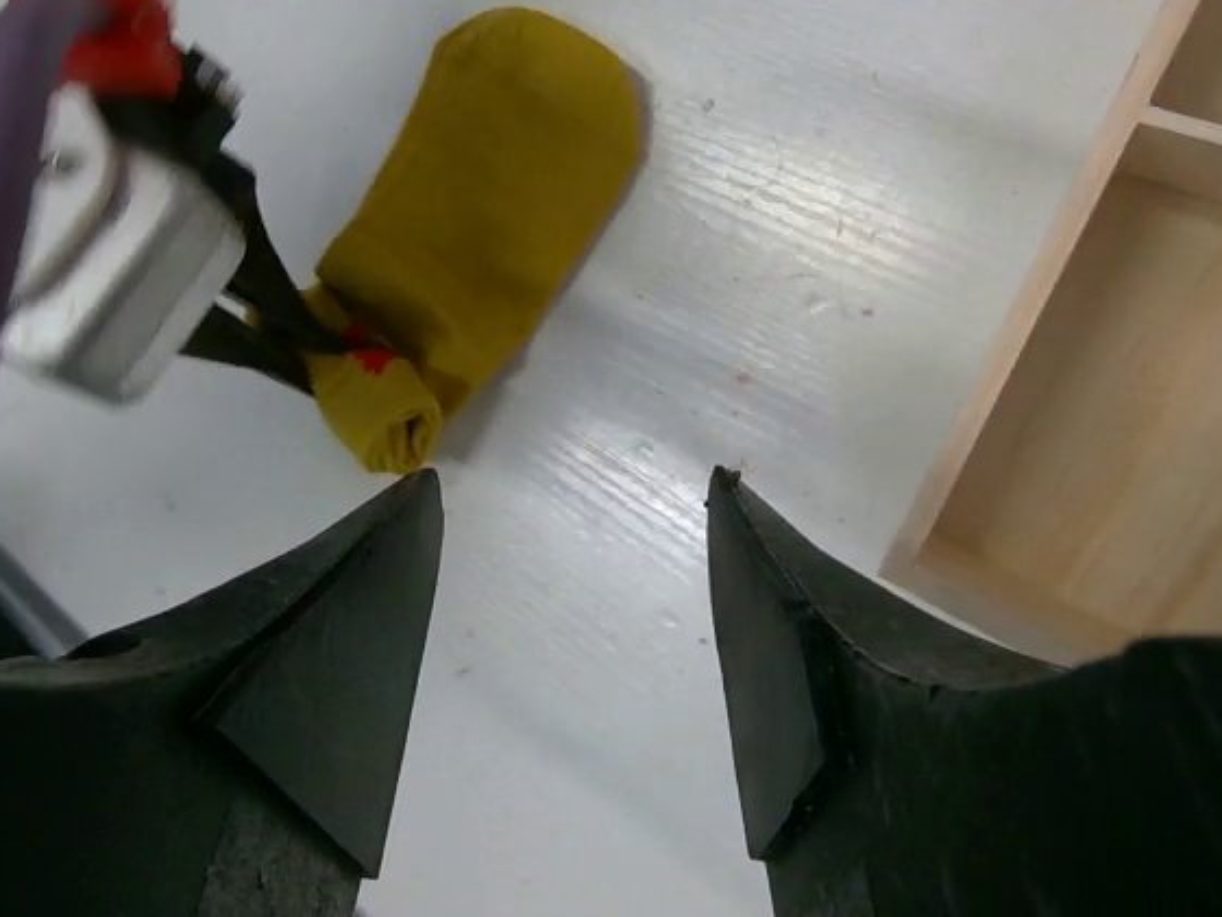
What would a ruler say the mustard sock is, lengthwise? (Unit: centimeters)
15.4 cm.

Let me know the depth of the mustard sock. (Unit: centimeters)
28.6 cm.

